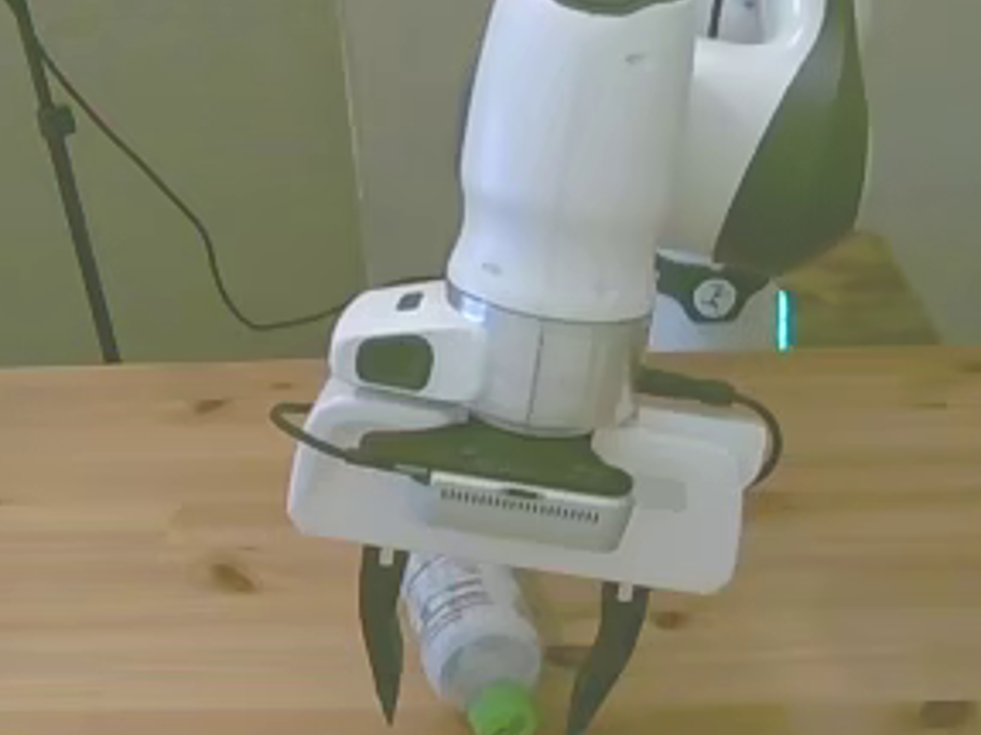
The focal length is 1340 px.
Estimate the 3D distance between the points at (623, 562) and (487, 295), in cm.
14.0
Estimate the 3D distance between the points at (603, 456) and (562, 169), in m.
0.13
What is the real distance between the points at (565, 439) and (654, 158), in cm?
12.3
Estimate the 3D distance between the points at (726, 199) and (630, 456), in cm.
11.8
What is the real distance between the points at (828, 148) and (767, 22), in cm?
10.3
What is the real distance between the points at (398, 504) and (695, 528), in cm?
13.0
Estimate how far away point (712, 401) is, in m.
0.57
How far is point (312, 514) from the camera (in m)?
0.59
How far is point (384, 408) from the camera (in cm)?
56.0
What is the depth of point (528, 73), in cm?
49.2
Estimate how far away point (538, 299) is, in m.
0.52
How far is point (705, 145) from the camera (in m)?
0.57
